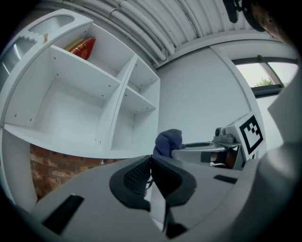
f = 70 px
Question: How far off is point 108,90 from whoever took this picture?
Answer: about 34.2 cm

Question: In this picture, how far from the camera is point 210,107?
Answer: about 57.0 cm

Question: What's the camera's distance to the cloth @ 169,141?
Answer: about 13.4 cm

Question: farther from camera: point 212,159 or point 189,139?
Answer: point 189,139

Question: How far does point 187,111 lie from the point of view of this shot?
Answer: about 71.4 cm

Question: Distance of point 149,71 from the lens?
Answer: about 53.0 cm

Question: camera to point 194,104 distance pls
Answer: about 67.6 cm

